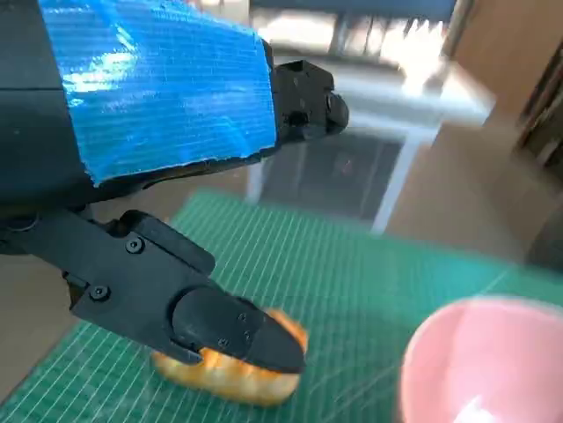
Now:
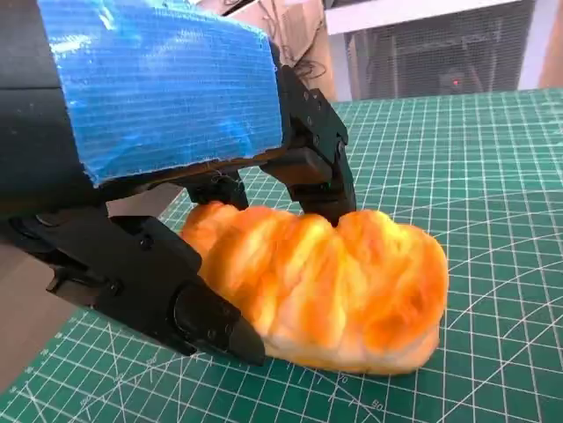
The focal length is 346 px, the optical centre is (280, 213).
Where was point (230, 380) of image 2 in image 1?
[183, 410]
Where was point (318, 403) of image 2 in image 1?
out of view
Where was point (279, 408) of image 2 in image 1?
out of view
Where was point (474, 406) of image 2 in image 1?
out of view
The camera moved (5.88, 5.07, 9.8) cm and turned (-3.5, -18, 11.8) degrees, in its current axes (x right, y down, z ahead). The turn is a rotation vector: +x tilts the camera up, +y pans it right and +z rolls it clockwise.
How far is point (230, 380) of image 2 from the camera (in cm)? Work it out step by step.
In image 1: (183, 410)
Lens distortion: small
With the camera's turn undone = (183, 410) rotated by (3.5, 18, -11.8) degrees = (332, 383)
Parallax in x = 332 - 230 = 102 px
Pixels from centre = 332 - 280 = 52 px
Depth = (focal length × move right - pixels from centre × move ahead) / parallax = (346 × 5.88 - 52 × 9.8) / 102 = (2034.48 - 509.6) / 102 = 1524.88 / 102 = 14.9 cm
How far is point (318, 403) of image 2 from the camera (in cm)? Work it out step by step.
In image 1: out of view, so can't triangulate
Depth by eye ≈ 13.3 cm
